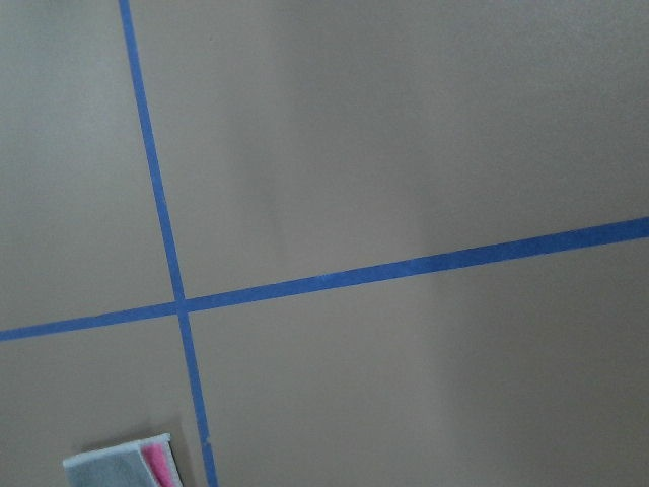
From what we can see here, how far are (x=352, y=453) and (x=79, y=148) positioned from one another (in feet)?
1.081

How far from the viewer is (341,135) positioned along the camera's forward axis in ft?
0.988

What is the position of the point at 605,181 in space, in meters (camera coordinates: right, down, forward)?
(0.146, -0.032, 0.242)

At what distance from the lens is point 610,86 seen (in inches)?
9.41

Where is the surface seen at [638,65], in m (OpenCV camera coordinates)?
(0.158, -0.089, 0.234)

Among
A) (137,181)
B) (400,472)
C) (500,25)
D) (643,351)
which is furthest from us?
(137,181)

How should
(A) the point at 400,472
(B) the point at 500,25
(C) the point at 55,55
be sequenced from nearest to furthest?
1. (B) the point at 500,25
2. (A) the point at 400,472
3. (C) the point at 55,55

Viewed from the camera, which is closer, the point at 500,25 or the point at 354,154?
the point at 500,25

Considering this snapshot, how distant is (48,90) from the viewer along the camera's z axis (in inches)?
16.26

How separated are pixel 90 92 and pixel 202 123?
12.1cm

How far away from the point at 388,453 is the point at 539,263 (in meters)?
0.151

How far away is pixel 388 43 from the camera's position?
0.937ft

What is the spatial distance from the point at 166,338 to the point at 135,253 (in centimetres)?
7.4

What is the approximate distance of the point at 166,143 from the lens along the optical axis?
36.0cm

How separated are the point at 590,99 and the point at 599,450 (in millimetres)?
186

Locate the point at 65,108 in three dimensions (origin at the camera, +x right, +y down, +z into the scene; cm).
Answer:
(-22.5, -11.6, 40.5)

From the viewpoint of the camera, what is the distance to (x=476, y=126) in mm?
267

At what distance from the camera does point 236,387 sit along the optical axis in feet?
1.122

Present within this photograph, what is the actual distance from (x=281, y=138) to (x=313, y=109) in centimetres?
3.0

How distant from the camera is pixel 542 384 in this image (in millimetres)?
259

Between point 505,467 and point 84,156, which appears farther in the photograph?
point 84,156

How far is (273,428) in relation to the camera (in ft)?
1.085

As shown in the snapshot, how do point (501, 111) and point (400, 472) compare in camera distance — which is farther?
point (400, 472)
